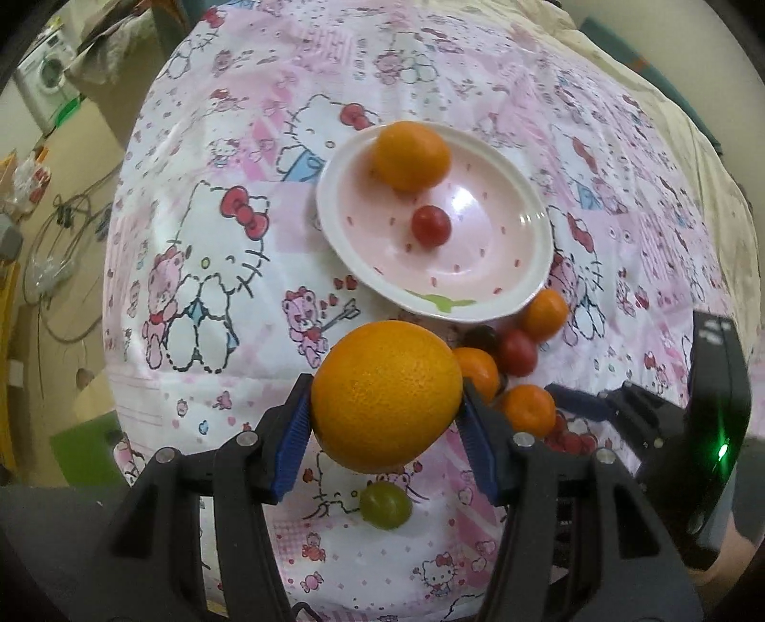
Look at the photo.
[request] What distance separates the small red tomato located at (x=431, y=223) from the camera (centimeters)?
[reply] 21 centimeters
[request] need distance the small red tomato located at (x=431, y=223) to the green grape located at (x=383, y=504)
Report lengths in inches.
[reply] 7 inches
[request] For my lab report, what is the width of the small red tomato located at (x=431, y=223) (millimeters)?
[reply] 30 millimeters
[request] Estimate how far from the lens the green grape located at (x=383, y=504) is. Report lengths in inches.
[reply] 6 inches
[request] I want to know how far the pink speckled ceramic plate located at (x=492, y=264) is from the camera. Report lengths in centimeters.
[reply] 23 centimeters
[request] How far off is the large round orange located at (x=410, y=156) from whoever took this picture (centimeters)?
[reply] 20 centimeters
